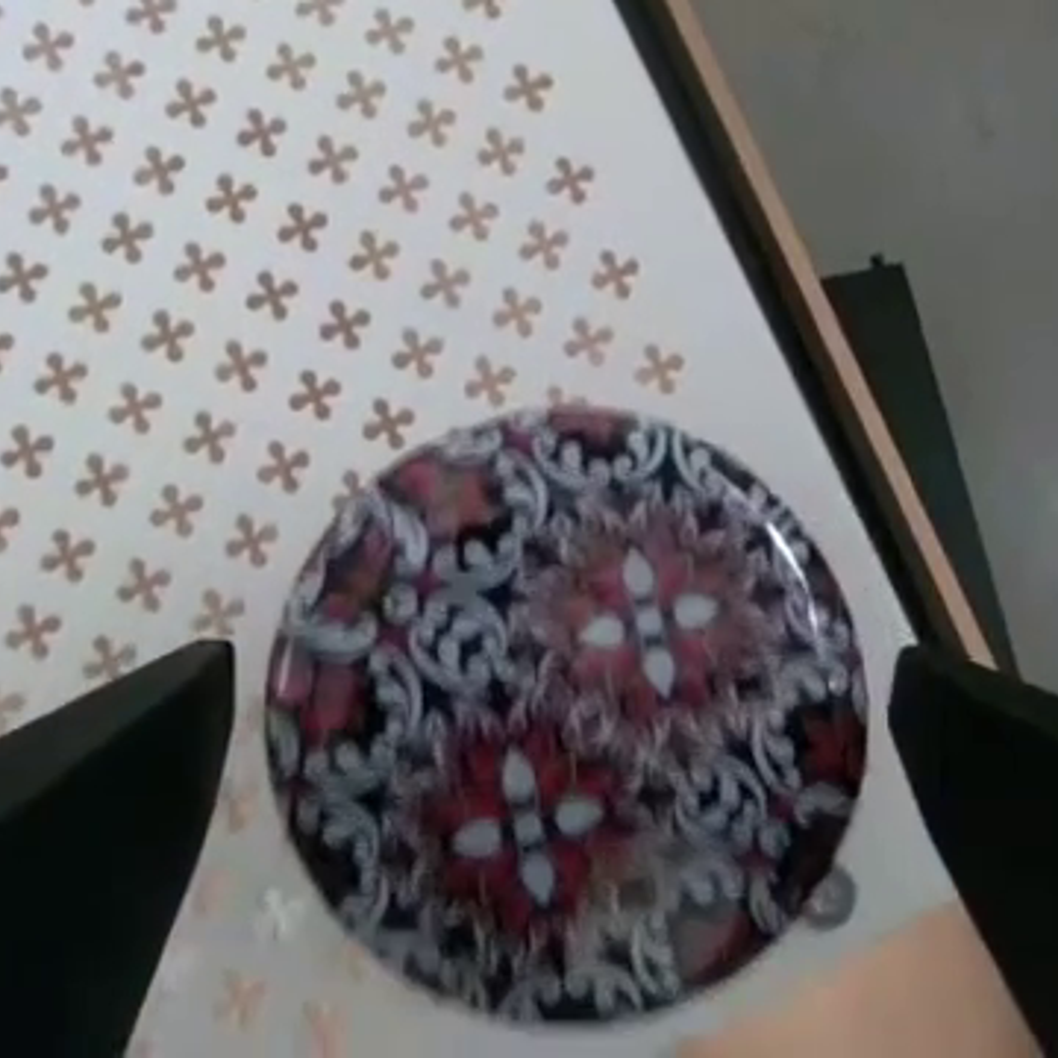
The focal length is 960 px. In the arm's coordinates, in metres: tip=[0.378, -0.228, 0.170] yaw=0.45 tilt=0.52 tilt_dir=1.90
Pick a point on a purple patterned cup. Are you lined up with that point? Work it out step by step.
Purple patterned cup: pixel (559, 747)
Spot straight below the gripper: (577, 689)
Error right in the image ≈ -0.005 m
Error up in the image ≈ -0.005 m
Image right, in the arm's axes = (cos(yaw), sin(yaw)) = (cos(0.45), sin(0.45)) = (0.900, 0.435)
Image up, in the arm's axes = (-sin(yaw), cos(yaw)) = (-0.435, 0.900)
Move = error right · image right + error up · image up = -0.005 · (0.900, 0.435) + (-0.005) · (-0.435, 0.900) = (-0.002, -0.007) m
Target = tip + move = (0.378, -0.228) + (-0.002, -0.007) = (0.376, -0.235) m
Distance to move = √((-0.002)² + (-0.007)²) = 0.007 m
Lined up (within 0.02 m)? 0.007 < 0.02, so yes
